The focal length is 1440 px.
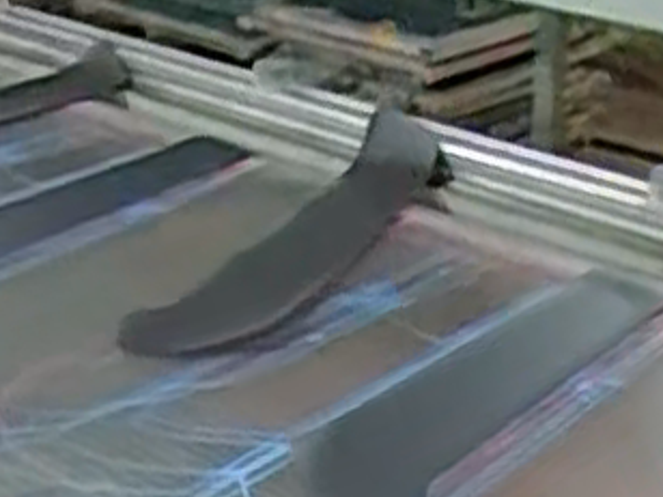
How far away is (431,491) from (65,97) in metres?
0.789

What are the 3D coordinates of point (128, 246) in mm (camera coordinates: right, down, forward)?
(-168, -2, 1218)

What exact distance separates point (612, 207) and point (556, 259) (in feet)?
0.252

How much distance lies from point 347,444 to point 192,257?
0.337m

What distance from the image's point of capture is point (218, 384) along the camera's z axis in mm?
1025

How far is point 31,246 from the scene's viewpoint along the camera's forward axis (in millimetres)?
1264

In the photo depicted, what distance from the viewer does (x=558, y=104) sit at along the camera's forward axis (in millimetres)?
2359

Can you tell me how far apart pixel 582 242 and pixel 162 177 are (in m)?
0.410

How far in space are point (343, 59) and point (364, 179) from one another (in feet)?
4.111

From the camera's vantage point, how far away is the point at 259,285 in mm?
1097

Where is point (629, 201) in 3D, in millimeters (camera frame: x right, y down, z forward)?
(249, -40, 1185)

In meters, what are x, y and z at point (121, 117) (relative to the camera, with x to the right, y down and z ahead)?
(-0.211, -0.133, 1.485)

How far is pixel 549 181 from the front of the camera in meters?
1.211

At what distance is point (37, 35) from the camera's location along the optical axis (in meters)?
1.752

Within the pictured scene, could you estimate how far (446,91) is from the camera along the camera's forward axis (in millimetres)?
2295

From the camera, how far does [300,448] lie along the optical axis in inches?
36.77

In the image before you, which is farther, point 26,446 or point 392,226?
point 392,226

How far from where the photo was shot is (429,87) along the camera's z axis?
2.263 metres

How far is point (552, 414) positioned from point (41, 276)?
451mm
